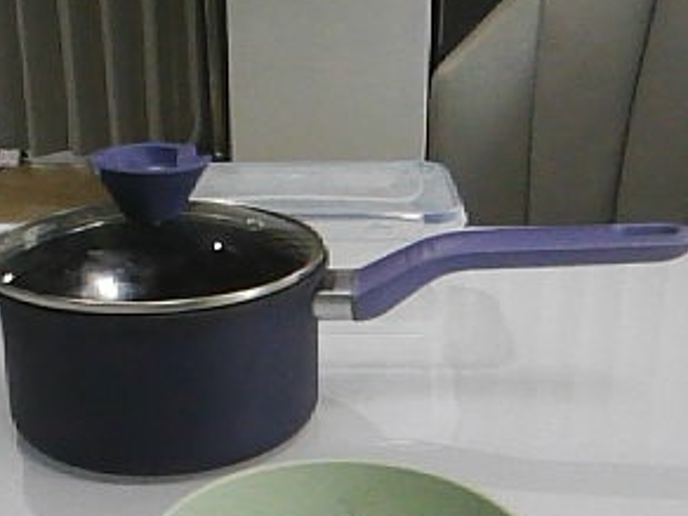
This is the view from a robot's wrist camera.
Camera-to-saucepan at (161, 347) range in cm? Approx. 51.9 cm.
For this image, is point (434, 406) less than 90 cm away from the camera? Yes.
Compute the norm of the vector from the saucepan at (161, 347) to point (286, 406). Use cm. Approx. 8.4 cm.
Distance from point (630, 180) to point (147, 262) in cm? Approx. 121.8 cm.
From this vantage point, how far off is point (286, 406) in cm? Approx. 57.4 cm.
Which would the camera see as farther away: point (630, 180) or point (147, 262)? Point (630, 180).
